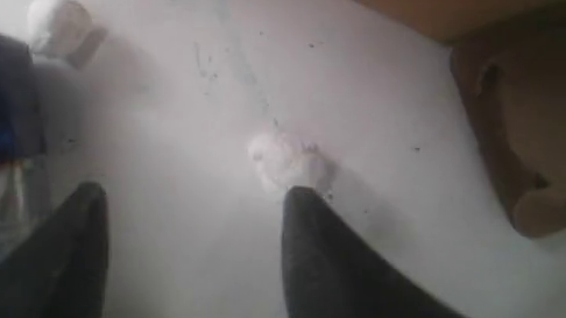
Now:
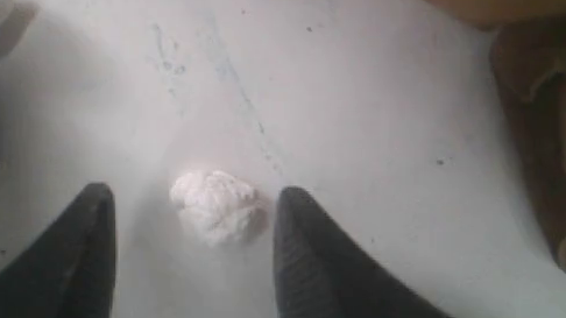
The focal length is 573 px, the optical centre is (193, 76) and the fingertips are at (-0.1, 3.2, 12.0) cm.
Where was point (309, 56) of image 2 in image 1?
[312, 66]
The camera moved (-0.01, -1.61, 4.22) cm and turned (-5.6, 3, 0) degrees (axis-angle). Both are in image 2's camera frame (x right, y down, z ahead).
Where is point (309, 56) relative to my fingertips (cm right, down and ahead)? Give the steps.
In image 1: (312, 66)
Lens distortion: small
Corrected for the turn = (312, 66) rotated by (5.6, -3, 0) degrees = (282, 10)
Parallax in y = 10 - 56 = -46 px
Pixels from centre = 10 - 76 = -66 px
Depth = (focal length * move down - pixels from centre * move ahead) / parallax = (573 * (-1.61) - (-66) * 4.22) / (-46) = (-922.53 - (-278.52)) / (-46) = -644.01 / (-46) = 14.0 cm
Right of the camera = (x - centre x) * depth / focal length = (309 - 193) * 14.0 / 573 = 2.8 cm
Down from the camera = (y - centre y) * depth / focal length = (56 - 76) * 14.0 / 573 = -0.5 cm
From the fingertips = (right, down, depth) - fingertips = (2.8, -0.5, 14.0) - (-0.1, 3.2, 12.0) = (2.9, -3.7, 2.0) cm
If I closed now, would that point be between the fingertips? no
